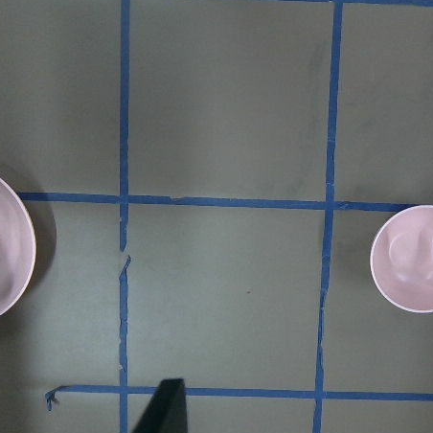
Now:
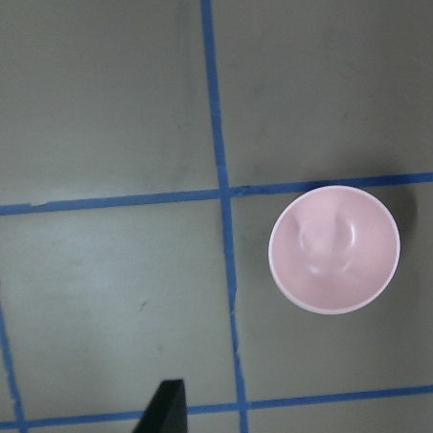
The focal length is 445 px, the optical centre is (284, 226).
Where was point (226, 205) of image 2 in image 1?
[329, 215]
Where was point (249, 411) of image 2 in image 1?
[324, 400]
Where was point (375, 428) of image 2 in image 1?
[431, 430]
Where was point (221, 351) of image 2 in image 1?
[307, 342]
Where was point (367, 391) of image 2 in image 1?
[428, 394]
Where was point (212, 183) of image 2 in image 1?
[320, 196]
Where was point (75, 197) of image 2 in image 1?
[207, 195]
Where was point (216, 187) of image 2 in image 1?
[324, 200]
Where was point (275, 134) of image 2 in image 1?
[377, 162]
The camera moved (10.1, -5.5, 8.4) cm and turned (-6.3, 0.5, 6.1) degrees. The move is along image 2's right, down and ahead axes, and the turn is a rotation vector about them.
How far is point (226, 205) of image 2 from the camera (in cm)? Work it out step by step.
Same point in image 1: (329, 215)
Lens distortion: small
With the camera's turn undone = (329, 215) rotated by (6.3, -0.5, -6.1) degrees = (321, 161)
Disparity in x = 321 - 226 = 95 px
Pixels from centre = 321 - 284 = 37 px
Depth = (focal length * move right - pixels from centre * move ahead) / disparity = (445 * 10.1 - 37 * 8.4) / 95 = (4494.5 - 310.8) / 95 = 4183.7 / 95 = 44.0 cm
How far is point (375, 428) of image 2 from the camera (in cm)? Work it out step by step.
Same point in image 1: (431, 430)
Lens distortion: small
With the camera's turn undone = (431, 430) rotated by (6.3, -0.5, -6.1) degrees = (438, 357)
Disparity in y = 357 - 428 = -71 px
Pixels from centre = 357 - 226 = 131 px
Depth = (focal length * move down - pixels from centre * move ahead) / disparity = (445 * (-5.5) - 131 * 8.4) / (-71) = (-2447.5 - 1100.4) / (-71) = -3547.9 / (-71) = 50.0 cm
